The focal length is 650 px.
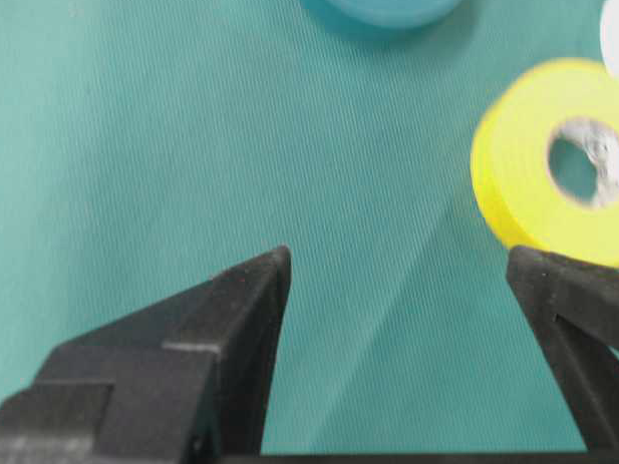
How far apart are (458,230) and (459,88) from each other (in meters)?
0.058

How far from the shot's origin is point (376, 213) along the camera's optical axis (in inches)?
9.61

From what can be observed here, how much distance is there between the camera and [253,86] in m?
0.246

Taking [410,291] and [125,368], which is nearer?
[125,368]

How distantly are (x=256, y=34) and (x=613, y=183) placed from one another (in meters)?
0.147

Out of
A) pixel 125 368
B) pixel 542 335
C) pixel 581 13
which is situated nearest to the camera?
pixel 125 368

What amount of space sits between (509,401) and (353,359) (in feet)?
0.197

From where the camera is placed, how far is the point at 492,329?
0.242 meters

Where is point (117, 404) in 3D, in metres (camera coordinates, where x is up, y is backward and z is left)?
(-0.020, -0.074, 0.022)

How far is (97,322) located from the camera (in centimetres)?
22.0

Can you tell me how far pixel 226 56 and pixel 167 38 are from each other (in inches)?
0.90

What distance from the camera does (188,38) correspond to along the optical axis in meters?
0.246

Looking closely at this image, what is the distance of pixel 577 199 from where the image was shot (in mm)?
257

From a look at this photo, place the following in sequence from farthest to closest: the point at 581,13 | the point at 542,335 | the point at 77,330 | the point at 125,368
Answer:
the point at 581,13 → the point at 77,330 → the point at 542,335 → the point at 125,368

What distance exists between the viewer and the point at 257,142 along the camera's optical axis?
24.2 cm

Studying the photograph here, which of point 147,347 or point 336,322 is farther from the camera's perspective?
point 336,322

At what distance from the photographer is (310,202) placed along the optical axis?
0.241m

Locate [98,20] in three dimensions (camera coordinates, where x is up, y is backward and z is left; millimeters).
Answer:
(78, -241, 78)

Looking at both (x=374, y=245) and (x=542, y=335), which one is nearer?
(x=542, y=335)

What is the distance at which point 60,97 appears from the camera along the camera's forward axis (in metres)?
0.234

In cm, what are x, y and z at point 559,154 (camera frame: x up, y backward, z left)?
(3.1, -26.0, -9.9)

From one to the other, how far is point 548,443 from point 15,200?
0.208 m

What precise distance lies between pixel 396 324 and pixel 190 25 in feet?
0.445
